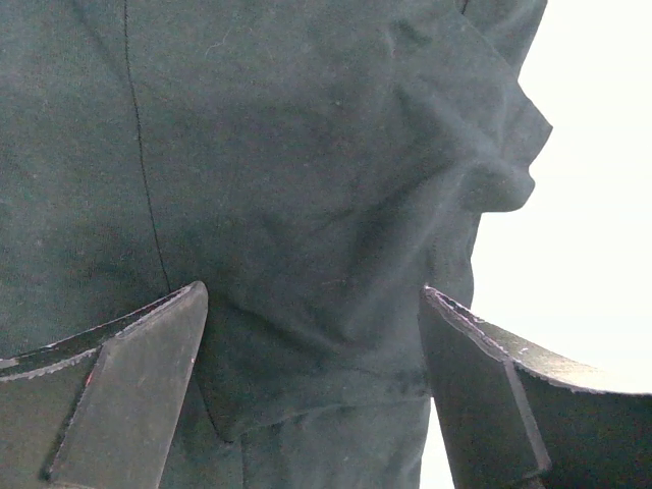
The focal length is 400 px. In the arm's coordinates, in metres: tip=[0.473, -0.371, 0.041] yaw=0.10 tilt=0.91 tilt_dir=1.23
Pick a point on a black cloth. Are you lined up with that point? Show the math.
Black cloth: pixel (302, 157)
Spot straight below the gripper: (287, 285)
Error right in the image ≈ 0.005 m
Error up in the image ≈ 0.053 m
Image right, in the arm's axes = (cos(yaw), sin(yaw)) = (cos(0.10), sin(0.10)) = (0.995, 0.100)
Image up, in the arm's axes = (-sin(yaw), cos(yaw)) = (-0.100, 0.995)
Move = error right · image right + error up · image up = 0.005 · (0.995, 0.100) + 0.053 · (-0.100, 0.995) = (0.000, 0.053) m
Target = tip + move = (0.473, -0.371) + (0.000, 0.053) = (0.473, -0.318) m
Distance to move = √(0.000² + 0.053²) = 0.053 m
Lined up (within 0.02 m)? 0.053 ≥ 0.02, so no
